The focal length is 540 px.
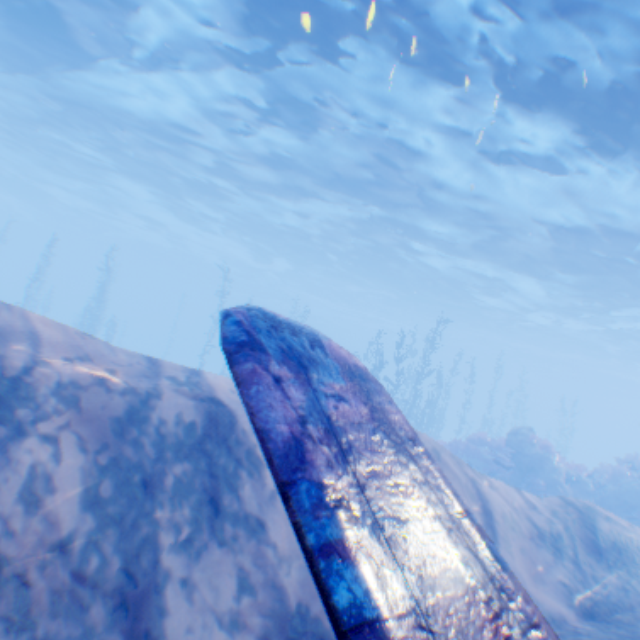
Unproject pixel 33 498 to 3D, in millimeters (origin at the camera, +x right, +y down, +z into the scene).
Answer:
(-2154, 1375, 4396)

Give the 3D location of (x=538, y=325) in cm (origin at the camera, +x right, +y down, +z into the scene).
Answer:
(1948, 51, 4598)

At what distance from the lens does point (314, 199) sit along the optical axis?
101ft

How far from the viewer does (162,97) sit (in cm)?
2386

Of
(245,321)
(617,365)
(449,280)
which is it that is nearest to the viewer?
(245,321)

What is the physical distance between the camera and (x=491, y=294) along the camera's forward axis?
40163 mm

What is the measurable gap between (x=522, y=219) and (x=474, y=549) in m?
22.8

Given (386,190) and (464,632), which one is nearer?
(464,632)

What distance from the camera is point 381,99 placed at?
18.0m

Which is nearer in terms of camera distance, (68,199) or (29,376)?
(29,376)

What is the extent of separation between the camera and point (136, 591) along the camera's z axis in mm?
4338

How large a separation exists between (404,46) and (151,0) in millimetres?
7719

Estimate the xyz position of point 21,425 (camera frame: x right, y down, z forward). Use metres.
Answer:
(-2.39, 0.87, 4.72)

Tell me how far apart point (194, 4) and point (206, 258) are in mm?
51136

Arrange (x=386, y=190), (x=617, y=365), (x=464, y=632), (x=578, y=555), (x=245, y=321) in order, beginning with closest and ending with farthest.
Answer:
(x=464, y=632) < (x=245, y=321) < (x=578, y=555) < (x=386, y=190) < (x=617, y=365)

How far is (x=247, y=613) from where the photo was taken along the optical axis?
15.1ft

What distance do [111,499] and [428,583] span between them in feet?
9.38

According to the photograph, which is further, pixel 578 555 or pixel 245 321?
pixel 578 555

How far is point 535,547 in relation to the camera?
769 cm

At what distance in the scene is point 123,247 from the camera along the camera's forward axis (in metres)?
79.3

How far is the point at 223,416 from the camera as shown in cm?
585

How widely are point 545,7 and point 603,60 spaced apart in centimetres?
215

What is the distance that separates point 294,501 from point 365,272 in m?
44.0
